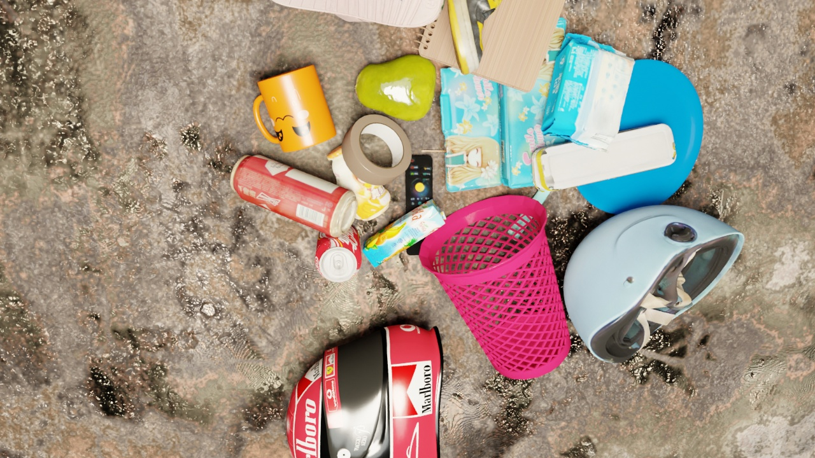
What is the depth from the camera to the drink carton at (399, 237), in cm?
84.6
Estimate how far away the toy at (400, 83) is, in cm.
79.5
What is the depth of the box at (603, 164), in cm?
82.1
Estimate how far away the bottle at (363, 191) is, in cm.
82.7
